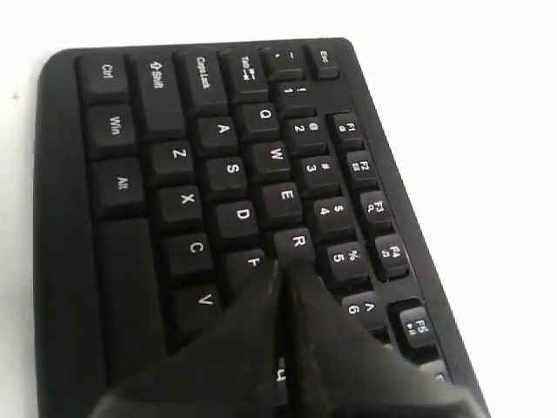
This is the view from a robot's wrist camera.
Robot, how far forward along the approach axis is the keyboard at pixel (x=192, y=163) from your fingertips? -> about 0.058 m
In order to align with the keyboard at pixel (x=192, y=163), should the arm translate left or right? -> left
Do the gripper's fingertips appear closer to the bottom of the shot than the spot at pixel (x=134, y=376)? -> no
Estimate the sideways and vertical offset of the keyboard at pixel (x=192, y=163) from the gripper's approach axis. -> 0.034 m left / 0.026 m up
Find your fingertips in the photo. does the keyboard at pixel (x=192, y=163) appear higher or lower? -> higher
